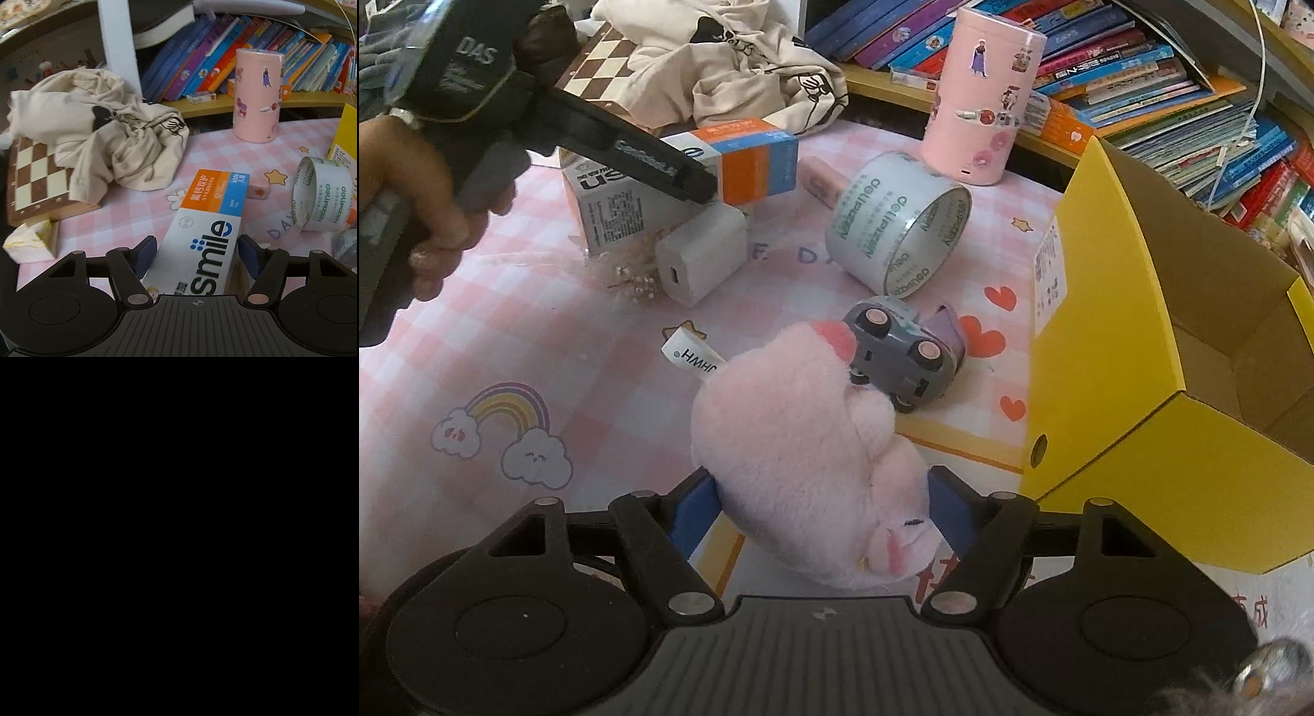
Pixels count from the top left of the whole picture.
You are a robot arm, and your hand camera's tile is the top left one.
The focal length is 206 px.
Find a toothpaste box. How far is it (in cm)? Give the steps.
Location: (212, 219)
Edge pixels: (170, 225), (236, 241)
Size in pixels = √((236 - 170)² + (241 - 225)²) = 68 px
True size ≈ 5.2 cm
Depth = focal length × true size / size in pixels = 206 × 5.2 / 68 = 15.8 cm
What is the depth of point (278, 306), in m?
0.056
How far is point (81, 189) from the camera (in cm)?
19.2
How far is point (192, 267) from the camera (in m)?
0.130
